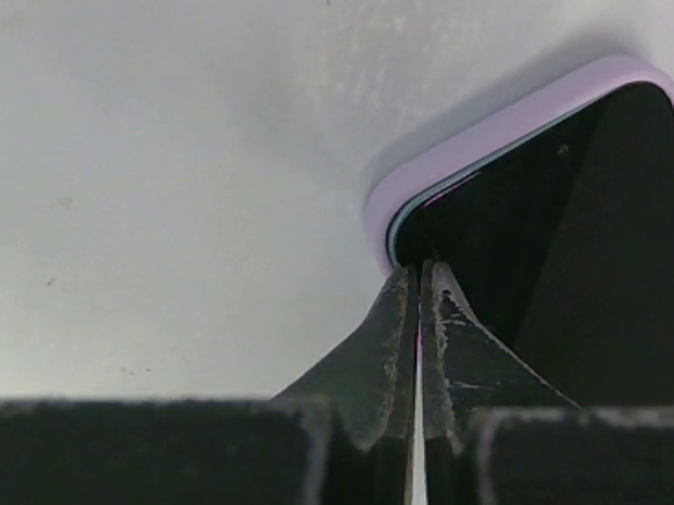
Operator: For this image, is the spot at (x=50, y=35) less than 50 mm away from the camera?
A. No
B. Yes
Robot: A. No
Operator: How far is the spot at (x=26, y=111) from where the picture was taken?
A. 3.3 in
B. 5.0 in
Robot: B. 5.0 in
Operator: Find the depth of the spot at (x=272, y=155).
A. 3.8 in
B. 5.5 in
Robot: B. 5.5 in
